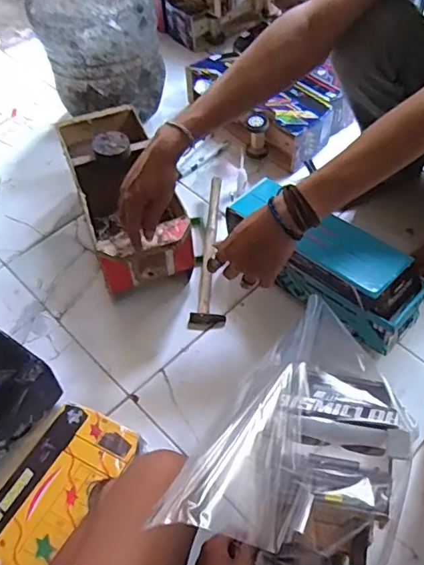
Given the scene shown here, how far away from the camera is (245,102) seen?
2.401 ft

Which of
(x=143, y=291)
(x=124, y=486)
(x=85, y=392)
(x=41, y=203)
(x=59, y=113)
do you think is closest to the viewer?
(x=124, y=486)

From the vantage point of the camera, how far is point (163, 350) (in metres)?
0.92

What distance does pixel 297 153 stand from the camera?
3.574 ft

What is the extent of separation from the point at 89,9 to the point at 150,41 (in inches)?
7.44

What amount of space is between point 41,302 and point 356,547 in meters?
0.72

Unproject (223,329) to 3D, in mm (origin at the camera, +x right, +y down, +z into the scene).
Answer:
(21, 85, 937)

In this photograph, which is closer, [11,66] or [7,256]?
[7,256]

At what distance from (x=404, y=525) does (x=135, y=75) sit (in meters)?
0.98

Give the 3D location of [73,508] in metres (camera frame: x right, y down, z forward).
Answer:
(-0.177, 0.291, 0.668)

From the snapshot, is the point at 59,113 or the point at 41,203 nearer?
the point at 41,203

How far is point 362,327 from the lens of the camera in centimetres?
79.0

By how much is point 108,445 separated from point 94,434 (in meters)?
0.03

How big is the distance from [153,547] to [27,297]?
636 mm

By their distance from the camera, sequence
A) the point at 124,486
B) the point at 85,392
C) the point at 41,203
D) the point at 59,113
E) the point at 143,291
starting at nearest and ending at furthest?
the point at 124,486, the point at 85,392, the point at 143,291, the point at 41,203, the point at 59,113

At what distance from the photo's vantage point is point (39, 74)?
133.8 centimetres

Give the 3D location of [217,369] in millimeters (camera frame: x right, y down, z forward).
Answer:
(10, 154, 910)

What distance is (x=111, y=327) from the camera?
37.20 inches

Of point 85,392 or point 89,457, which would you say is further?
point 85,392

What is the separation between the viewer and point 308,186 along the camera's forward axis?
58.8 cm

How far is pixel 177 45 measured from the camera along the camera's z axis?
1428 millimetres

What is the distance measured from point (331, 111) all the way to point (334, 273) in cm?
48.7

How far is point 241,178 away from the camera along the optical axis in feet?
3.54
